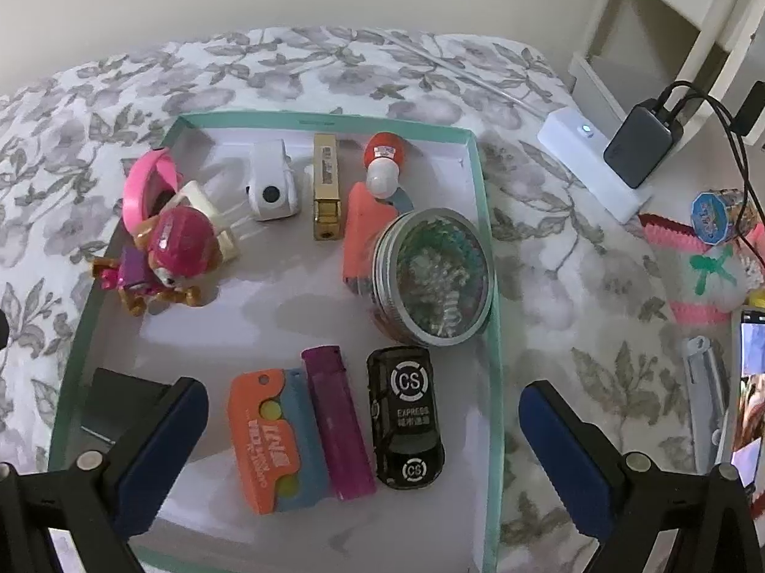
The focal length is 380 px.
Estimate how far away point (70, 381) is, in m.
0.159
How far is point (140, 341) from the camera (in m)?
0.199
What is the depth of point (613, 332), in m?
0.216
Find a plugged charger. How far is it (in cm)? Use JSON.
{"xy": [637, 147], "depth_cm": 22.3}
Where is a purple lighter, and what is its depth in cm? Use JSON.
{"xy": [345, 451], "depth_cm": 16.7}
